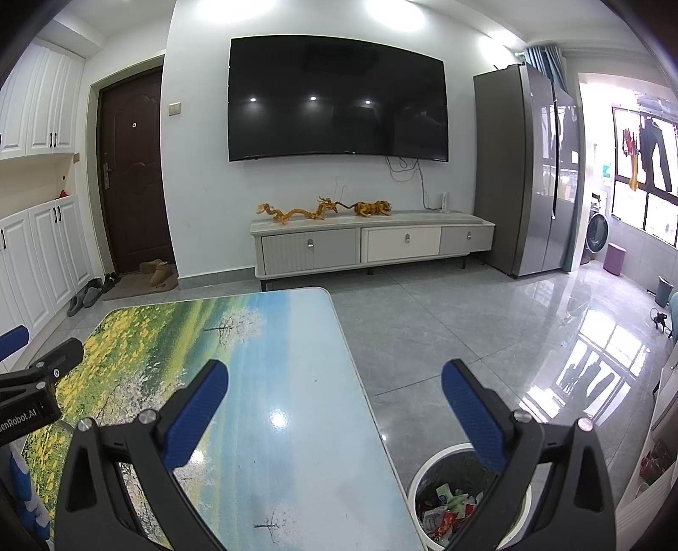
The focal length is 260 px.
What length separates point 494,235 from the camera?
1.820 meters

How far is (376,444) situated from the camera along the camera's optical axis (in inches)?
9.57

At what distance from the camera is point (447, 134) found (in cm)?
158.7

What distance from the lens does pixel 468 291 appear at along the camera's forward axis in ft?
5.052

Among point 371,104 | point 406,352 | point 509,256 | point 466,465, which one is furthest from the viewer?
point 509,256

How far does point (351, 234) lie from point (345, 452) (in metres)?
1.362

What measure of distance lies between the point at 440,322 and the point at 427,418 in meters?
0.606

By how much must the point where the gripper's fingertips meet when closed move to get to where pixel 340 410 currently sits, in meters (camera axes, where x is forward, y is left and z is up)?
(0.161, -0.004, -0.114)

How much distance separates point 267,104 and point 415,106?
100.7cm

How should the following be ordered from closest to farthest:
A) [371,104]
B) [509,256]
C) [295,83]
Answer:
[295,83], [371,104], [509,256]

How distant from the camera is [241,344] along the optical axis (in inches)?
15.87

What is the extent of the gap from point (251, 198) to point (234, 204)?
11.8 centimetres

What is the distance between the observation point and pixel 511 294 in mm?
1480

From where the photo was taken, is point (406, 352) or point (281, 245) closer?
point (406, 352)

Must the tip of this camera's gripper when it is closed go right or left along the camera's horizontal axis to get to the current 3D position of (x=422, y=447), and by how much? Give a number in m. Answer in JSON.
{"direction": "right", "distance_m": 0.260}

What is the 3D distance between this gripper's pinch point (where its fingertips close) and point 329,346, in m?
0.278

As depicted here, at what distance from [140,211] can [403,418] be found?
248.9cm

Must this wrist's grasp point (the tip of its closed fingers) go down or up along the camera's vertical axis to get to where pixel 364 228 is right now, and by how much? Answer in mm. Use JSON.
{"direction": "up", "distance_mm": 373}

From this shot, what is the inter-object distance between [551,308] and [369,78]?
1925 mm

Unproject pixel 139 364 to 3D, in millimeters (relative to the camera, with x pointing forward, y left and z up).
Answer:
(338, 336, -136)

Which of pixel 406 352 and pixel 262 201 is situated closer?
pixel 406 352

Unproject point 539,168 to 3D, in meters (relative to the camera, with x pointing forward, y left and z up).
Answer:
(1.302, -1.466, 0.842)

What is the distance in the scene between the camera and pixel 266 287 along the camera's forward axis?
5.222 ft

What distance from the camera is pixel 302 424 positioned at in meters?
0.271

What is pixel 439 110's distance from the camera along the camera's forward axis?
1489 mm

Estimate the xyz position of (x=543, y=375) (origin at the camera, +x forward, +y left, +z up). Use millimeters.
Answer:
(811, -899, -391)

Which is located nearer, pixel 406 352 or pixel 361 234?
pixel 406 352
